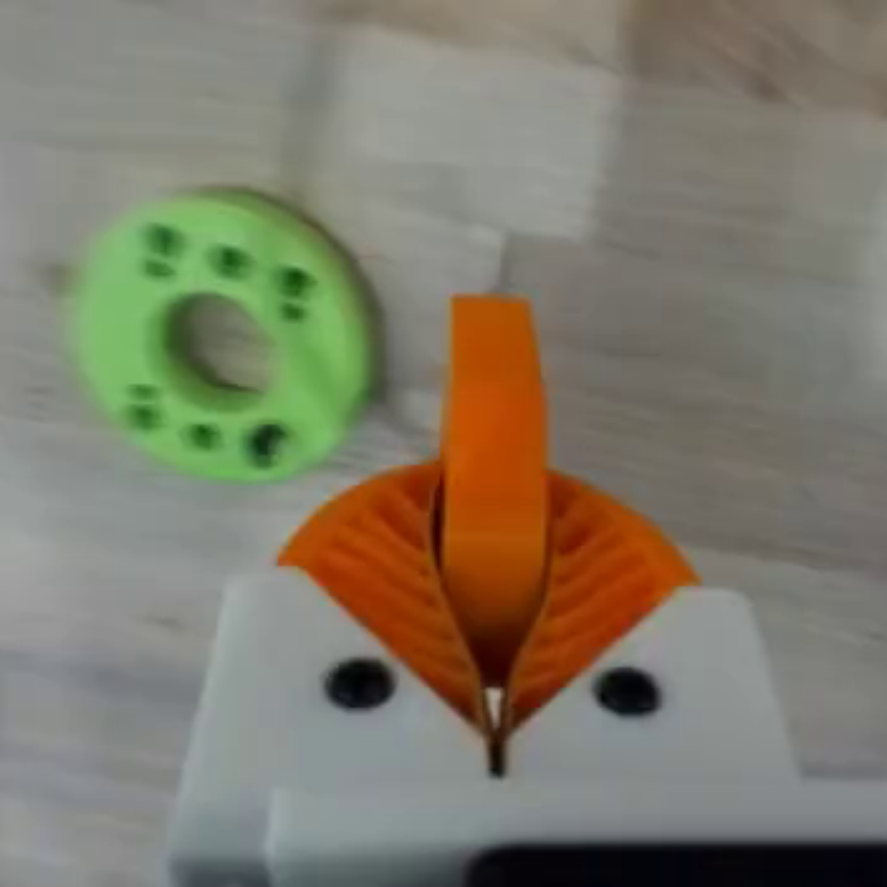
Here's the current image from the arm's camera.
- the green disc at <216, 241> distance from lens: 26 centimetres
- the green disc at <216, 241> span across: 9 centimetres
